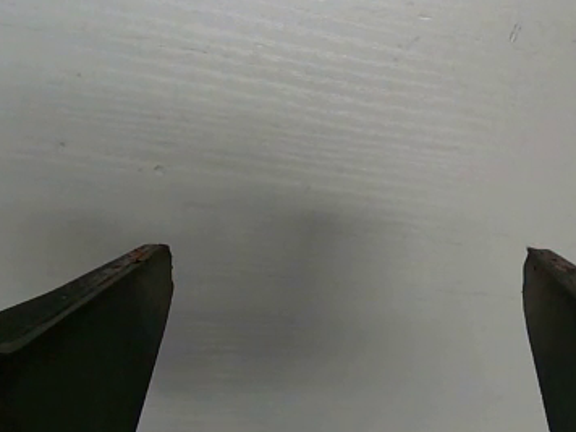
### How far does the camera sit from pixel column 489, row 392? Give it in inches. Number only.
11.2

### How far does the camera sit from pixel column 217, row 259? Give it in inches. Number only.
10.0

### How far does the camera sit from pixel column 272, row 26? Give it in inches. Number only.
8.8

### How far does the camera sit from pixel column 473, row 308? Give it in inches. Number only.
10.5

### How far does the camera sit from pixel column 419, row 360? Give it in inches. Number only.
10.8

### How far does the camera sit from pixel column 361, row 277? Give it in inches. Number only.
10.2

